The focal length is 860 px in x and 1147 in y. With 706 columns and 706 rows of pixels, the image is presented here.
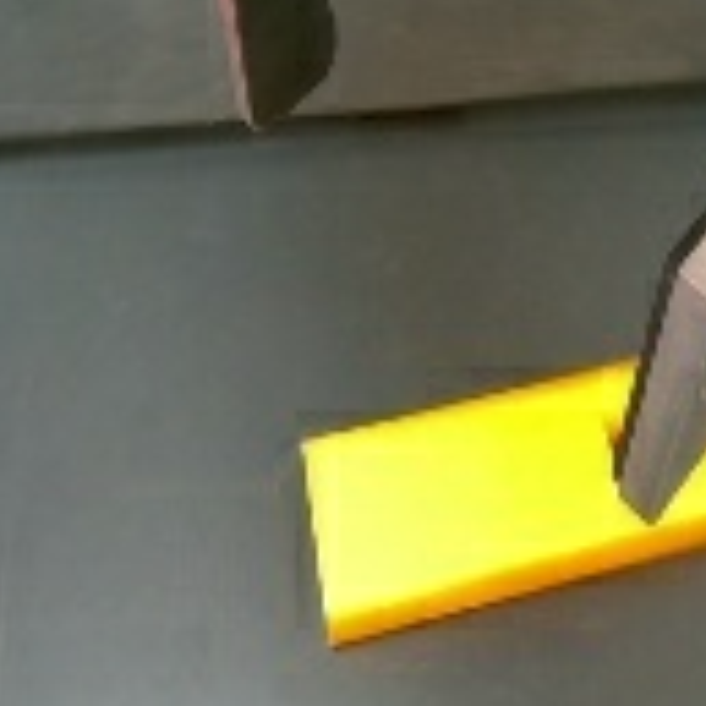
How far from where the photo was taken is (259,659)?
205mm

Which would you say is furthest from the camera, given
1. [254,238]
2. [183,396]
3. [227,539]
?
[254,238]

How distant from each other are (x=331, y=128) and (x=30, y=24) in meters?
0.095

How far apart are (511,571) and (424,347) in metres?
0.064

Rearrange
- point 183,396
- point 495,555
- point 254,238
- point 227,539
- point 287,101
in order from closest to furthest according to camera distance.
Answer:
point 287,101 < point 495,555 < point 227,539 < point 183,396 < point 254,238

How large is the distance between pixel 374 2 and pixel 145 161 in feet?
0.272

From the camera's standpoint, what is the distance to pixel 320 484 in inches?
8.20

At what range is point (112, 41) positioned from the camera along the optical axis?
27.4cm

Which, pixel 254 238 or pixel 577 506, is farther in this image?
pixel 254 238

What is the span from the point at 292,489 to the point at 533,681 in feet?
0.236

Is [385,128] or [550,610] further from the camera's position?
[385,128]

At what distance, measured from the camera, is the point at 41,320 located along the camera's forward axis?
0.255 metres

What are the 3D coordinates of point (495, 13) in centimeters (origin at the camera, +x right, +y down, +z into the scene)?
(4.6, -8.1, 27.3)

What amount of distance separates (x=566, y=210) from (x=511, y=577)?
10.3 centimetres

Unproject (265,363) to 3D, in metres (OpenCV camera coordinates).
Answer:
(-0.024, 0.003, 0.244)

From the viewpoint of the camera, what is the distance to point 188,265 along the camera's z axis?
262 mm

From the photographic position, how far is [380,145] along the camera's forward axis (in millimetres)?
282

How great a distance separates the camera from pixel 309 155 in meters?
0.281

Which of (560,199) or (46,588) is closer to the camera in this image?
(46,588)

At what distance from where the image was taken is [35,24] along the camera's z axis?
0.896 ft

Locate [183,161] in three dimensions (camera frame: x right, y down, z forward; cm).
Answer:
(-5.4, -4.6, 28.2)

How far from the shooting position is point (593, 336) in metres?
0.243

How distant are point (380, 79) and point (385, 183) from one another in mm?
25
